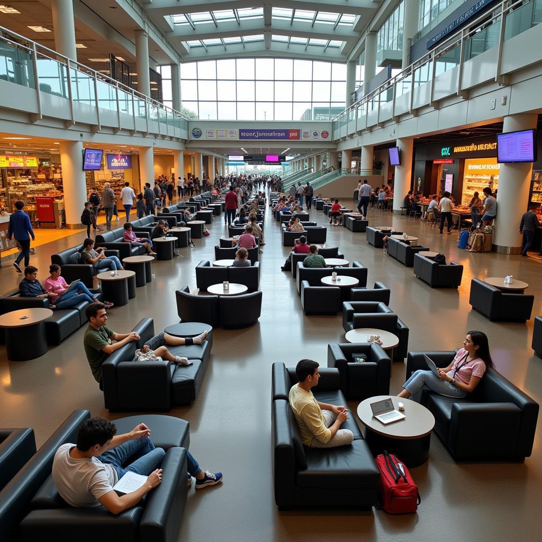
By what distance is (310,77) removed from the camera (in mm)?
42125

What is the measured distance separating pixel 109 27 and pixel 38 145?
9.40 metres

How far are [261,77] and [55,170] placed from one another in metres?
25.1

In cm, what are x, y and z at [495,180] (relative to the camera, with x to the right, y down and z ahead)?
(909, -365, 1845)

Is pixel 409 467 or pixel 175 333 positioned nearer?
pixel 409 467

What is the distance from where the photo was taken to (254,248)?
11.2m

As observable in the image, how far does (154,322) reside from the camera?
7840mm

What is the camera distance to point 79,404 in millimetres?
5184

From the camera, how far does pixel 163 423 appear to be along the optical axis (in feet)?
13.1

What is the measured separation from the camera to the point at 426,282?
10.4 m

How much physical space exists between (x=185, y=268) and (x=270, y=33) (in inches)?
1111

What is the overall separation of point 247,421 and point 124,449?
1.65 meters

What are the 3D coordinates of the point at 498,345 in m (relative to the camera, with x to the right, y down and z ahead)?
(3.44, 1.12, 6.89)

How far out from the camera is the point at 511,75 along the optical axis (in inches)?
454

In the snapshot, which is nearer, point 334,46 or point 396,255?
point 396,255

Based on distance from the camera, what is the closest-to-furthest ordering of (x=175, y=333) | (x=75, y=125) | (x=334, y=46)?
(x=175, y=333) → (x=75, y=125) → (x=334, y=46)

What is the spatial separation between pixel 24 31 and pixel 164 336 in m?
22.7

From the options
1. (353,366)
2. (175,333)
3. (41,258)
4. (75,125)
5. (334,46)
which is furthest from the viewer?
(334,46)

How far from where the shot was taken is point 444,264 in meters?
10.0

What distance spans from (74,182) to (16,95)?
5.46 meters

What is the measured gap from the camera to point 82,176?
17156 millimetres

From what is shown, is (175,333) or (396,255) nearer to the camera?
(175,333)

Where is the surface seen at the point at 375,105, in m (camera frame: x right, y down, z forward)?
(5.49, -8.72, 23.97)
